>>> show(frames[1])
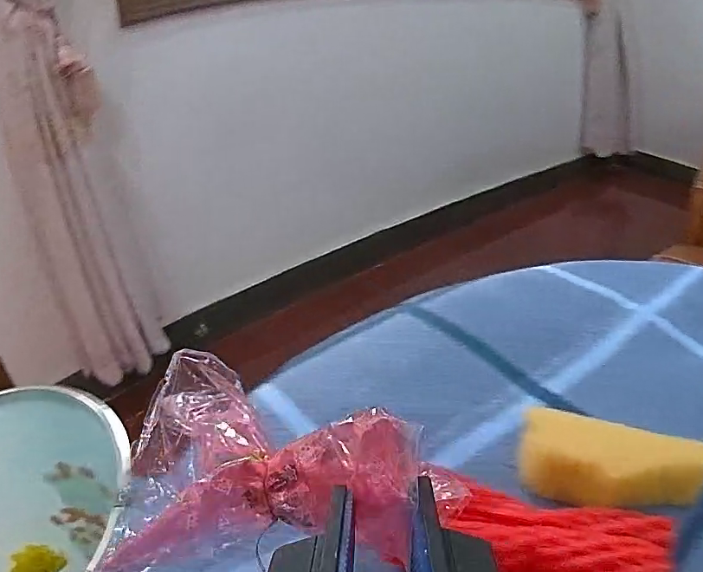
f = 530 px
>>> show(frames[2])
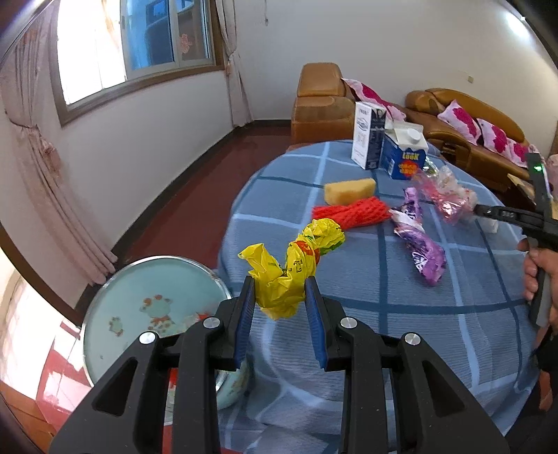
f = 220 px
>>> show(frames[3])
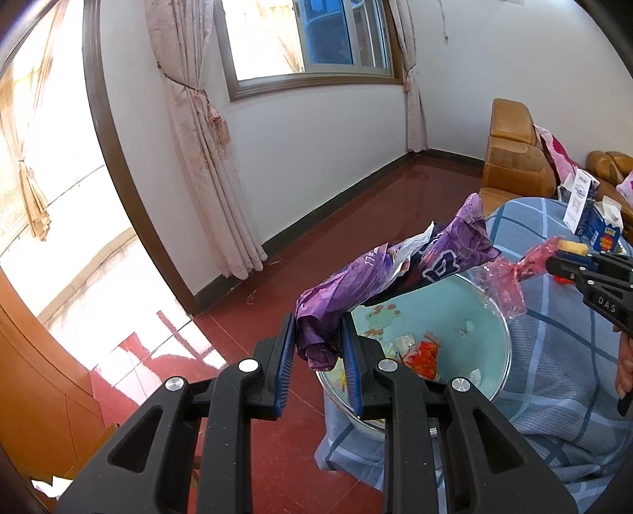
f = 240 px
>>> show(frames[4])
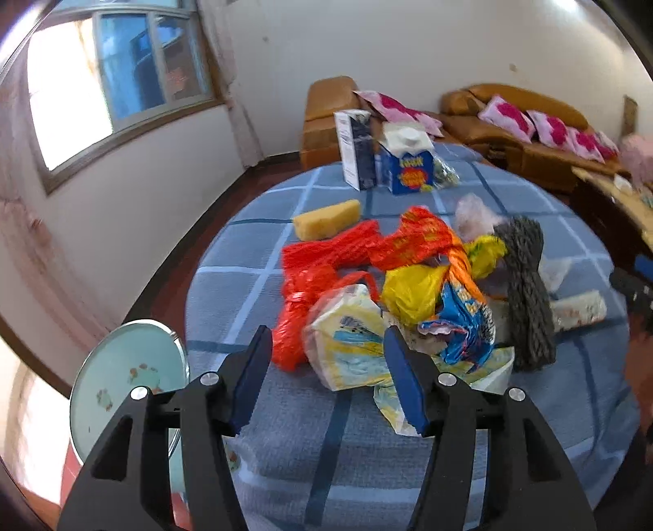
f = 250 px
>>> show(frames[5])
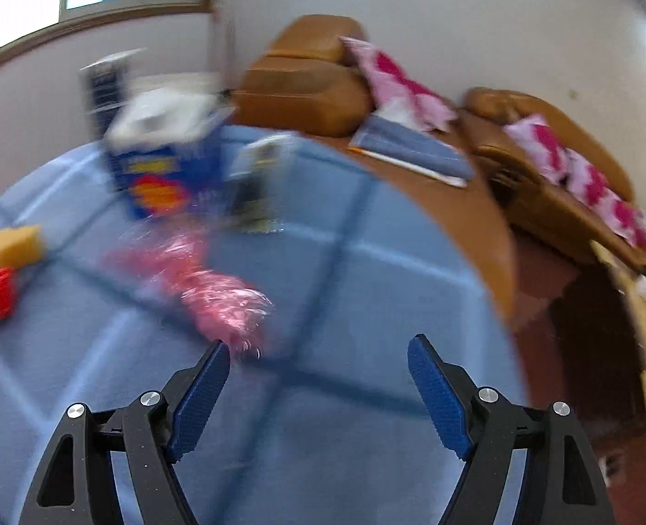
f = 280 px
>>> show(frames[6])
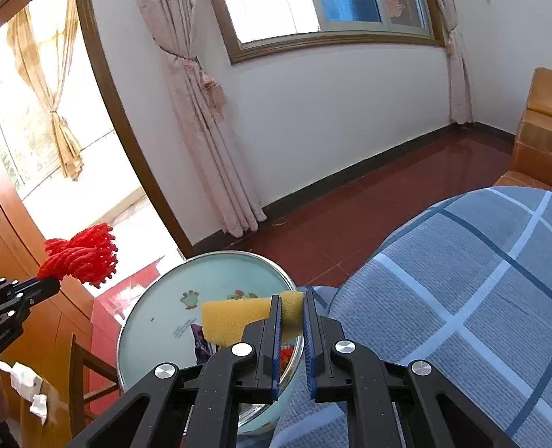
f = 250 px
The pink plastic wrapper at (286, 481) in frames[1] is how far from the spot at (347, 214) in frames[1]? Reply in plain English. Straight-line distance, the spot at (347, 214) in frames[1] to the pink plastic wrapper at (286, 481) in frames[1]: 4.9 ft.
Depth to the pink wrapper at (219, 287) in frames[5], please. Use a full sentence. The photo places the pink wrapper at (219, 287) in frames[5] at a depth of 0.5 ft.
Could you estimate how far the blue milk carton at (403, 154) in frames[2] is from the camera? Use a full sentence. The camera sees the blue milk carton at (403, 154) in frames[2] at a depth of 1.1 ft.
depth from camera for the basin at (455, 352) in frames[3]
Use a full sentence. From where the picture was taken, the basin at (455, 352) in frames[3] is about 1.0 ft away.
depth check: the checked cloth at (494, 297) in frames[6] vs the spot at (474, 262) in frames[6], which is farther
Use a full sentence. Measured from the camera, the farther of the checked cloth at (494, 297) in frames[6] and the spot at (474, 262) in frames[6] is the spot at (474, 262) in frames[6].
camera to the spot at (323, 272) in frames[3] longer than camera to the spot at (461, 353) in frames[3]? yes
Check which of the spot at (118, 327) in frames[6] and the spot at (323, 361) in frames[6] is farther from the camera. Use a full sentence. Between the spot at (118, 327) in frames[6] and the spot at (323, 361) in frames[6], the greater distance from the camera belongs to the spot at (118, 327) in frames[6].
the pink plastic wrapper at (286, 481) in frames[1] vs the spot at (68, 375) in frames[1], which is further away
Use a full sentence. Between the pink plastic wrapper at (286, 481) in frames[1] and the spot at (68, 375) in frames[1], the object deeper in the scene is the spot at (68, 375) in frames[1].
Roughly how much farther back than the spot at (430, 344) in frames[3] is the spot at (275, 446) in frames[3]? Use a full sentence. Relative to the camera, the spot at (275, 446) in frames[3] is deeper than the spot at (430, 344) in frames[3] by 0.9 ft.
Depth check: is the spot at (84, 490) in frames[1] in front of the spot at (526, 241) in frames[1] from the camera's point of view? yes
